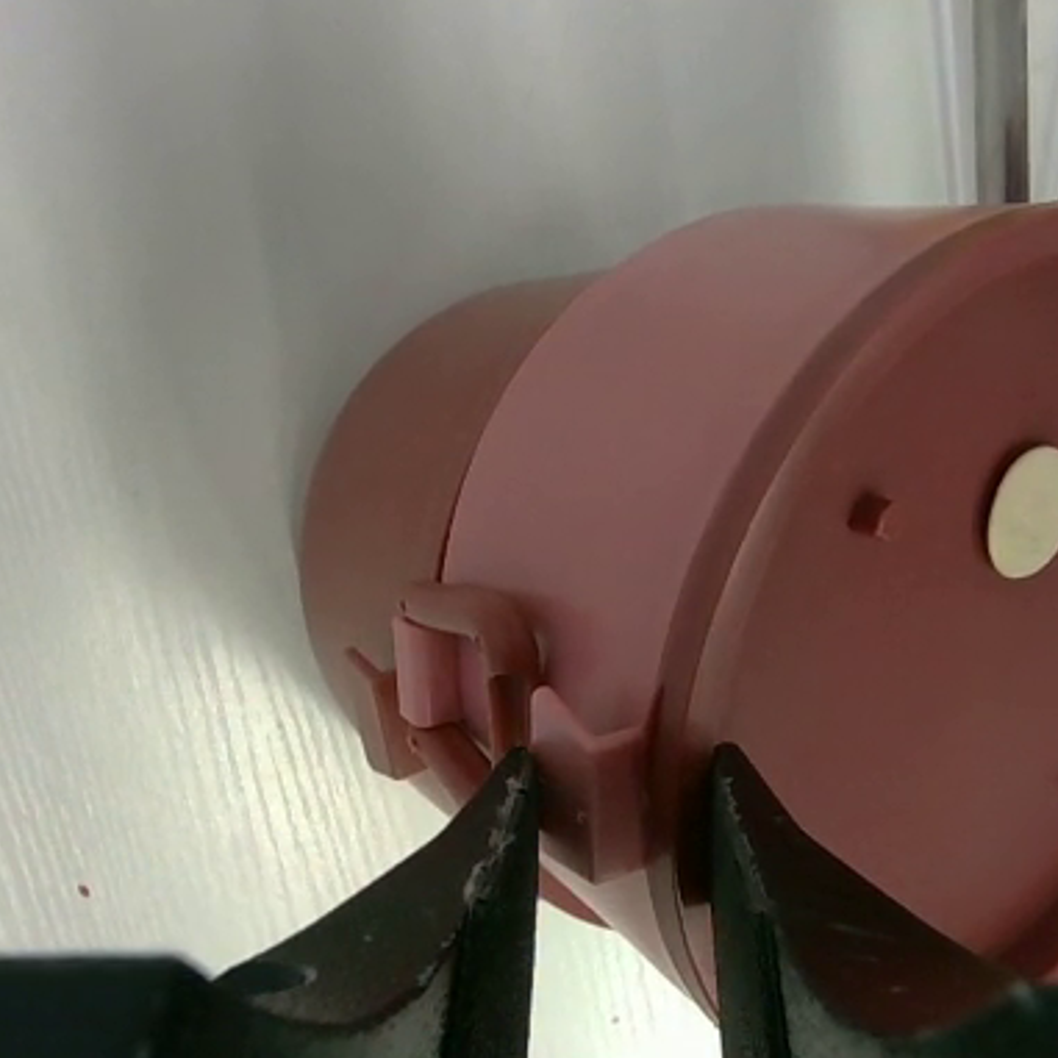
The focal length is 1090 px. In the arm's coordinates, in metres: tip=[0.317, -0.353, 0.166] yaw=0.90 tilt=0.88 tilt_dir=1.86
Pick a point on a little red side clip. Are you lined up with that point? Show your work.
Little red side clip: at (456, 670)
Spot straight below the gripper: (620, 771)
Error right in the picture ~ -0.012 m
Error up in the picture ~ 0.011 m
Picture right, in the arm's axes = (cos(yaw), sin(yaw)) = (cos(0.90), sin(0.90)) = (0.622, 0.783)
Picture up, in the arm's axes = (-sin(yaw), cos(yaw)) = (-0.783, 0.622)
Move = error right * picture right + error up * picture up = -0.012 * (0.622, 0.783) + 0.011 * (-0.783, 0.622) = (-0.016, -0.003) m
Goal = tip + move = (0.317, -0.353) + (-0.016, -0.003) = (0.301, -0.356) m
Distance to move = sqrt((-0.016)**2 + (-0.003)**2) = 0.016 m
Lined up (within 0.02 m)? 0.016 < 0.02, so yes
